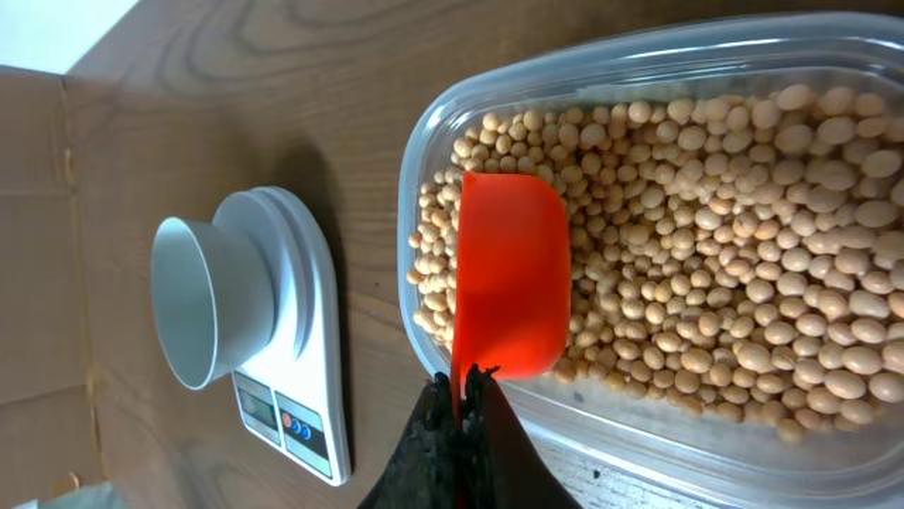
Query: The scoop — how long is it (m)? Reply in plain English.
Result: From one end to the other, the scoop is roughly 0.057 m.
